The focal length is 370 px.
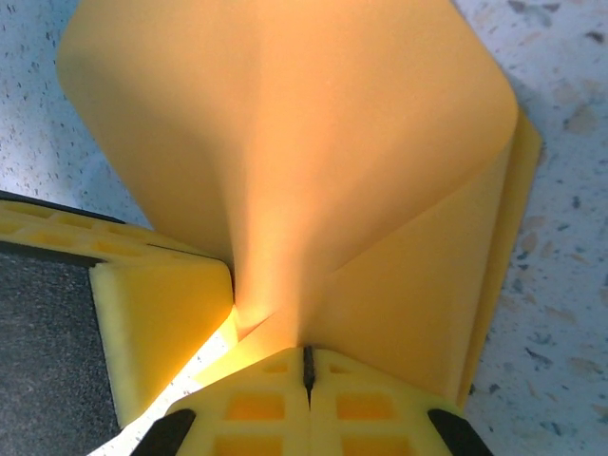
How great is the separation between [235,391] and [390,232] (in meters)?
0.04

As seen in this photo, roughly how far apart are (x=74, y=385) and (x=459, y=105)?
8.5cm

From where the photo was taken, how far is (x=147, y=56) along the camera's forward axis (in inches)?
3.84

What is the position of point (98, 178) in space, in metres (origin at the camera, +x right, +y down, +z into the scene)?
(-0.074, -0.019, 0.133)

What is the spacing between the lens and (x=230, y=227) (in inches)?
3.80

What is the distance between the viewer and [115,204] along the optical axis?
5.13 inches

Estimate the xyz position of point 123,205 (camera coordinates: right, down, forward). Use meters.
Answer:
(-0.063, -0.009, 0.127)

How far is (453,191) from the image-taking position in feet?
0.21

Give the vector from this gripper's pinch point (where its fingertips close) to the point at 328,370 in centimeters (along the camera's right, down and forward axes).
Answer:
(0.3, -0.5, -1.4)

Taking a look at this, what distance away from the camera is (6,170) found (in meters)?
0.18

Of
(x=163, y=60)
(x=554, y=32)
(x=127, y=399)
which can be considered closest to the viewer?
(x=554, y=32)

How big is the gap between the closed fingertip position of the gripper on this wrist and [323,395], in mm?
26

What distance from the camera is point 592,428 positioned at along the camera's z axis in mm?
62

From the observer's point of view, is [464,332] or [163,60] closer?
[464,332]

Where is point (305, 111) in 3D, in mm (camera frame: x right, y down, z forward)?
(0, -25, 77)

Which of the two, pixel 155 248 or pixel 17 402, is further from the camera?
pixel 155 248

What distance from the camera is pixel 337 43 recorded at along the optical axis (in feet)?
0.23

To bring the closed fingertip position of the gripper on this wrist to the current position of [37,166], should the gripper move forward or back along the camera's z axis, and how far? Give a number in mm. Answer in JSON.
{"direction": "forward", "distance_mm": 66}

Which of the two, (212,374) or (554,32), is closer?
(554,32)

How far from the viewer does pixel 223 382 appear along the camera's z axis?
72mm

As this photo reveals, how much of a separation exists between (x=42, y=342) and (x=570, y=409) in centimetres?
9.3

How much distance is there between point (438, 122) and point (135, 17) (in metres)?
0.08

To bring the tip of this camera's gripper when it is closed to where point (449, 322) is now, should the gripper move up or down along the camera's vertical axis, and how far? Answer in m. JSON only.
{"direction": "up", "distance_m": 0.017}

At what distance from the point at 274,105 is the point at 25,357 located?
0.07m

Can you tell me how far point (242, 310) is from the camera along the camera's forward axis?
0.10 metres

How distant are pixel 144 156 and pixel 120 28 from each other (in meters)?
0.03

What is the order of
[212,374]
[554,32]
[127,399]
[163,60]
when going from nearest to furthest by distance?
[554,32] < [127,399] < [163,60] < [212,374]
